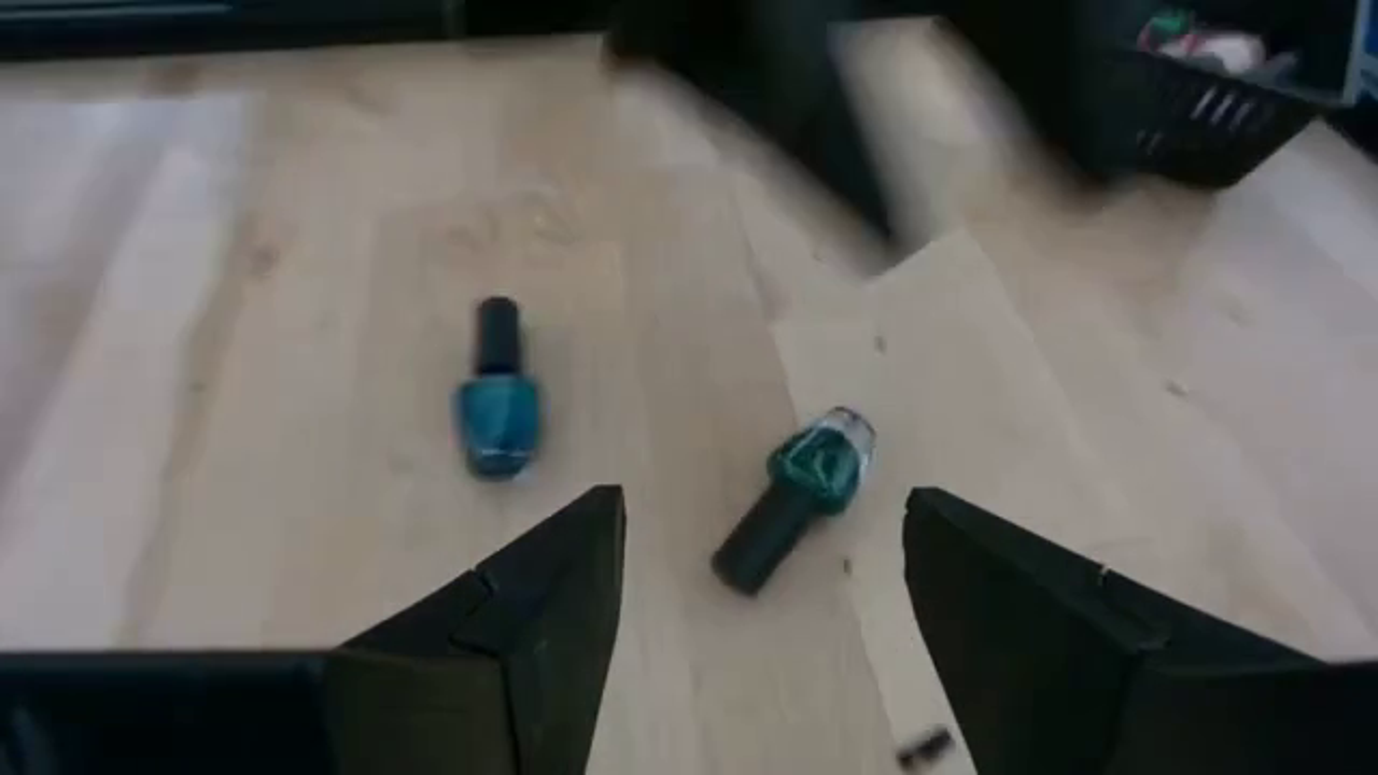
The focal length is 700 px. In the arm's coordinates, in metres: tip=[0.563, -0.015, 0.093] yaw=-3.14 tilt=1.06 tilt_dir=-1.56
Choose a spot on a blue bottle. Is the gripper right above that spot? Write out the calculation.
Blue bottle: pixel (496, 414)
Going straight down, the gripper lands at: (736, 688)
Offset right in the picture ≈ -0.069 m
Offset up in the picture ≈ 0.071 m
Picture right, in the arm's axes = (cos(yaw), sin(yaw)) = (cos(-3.14), sin(-3.14)) = (-1.000, -0.002)
Picture up, in the arm's axes = (-sin(yaw), cos(yaw)) = (0.002, -1.000)
Move = offset right × picture right + offset up × picture up = -0.069 × (-1.000, -0.002) + 0.071 × (0.002, -1.000) = (0.069, -0.071) m
Goal = tip + move = (0.563, -0.015) + (0.069, -0.071) = (0.632, -0.086) m
Distance to move = √(0.069² + (-0.071)²) = 0.099 m
Lined up (within 0.02 m)? 0.099 ≥ 0.02, so no
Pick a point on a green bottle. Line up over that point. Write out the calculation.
Green bottle: pixel (795, 496)
Going straight down, the gripper lands at: (736, 688)
Offset right in the picture ≈ 0.018 m
Offset up in the picture ≈ 0.048 m
Picture right, in the arm's axes = (cos(yaw), sin(yaw)) = (cos(-3.14), sin(-3.14)) = (-1.000, -0.002)
Picture up, in the arm's axes = (-sin(yaw), cos(yaw)) = (0.002, -1.000)
Move = offset right × picture right + offset up × picture up = 0.018 × (-1.000, -0.002) + 0.048 × (0.002, -1.000) = (-0.018, -0.048) m
Goal = tip + move = (0.563, -0.015) + (-0.018, -0.048) = (0.545, -0.063) m
Distance to move = √((-0.018)² + (-0.048)²) = 0.051 m
Already lined up (within 0.02 m)? 0.051 ≥ 0.02, so no
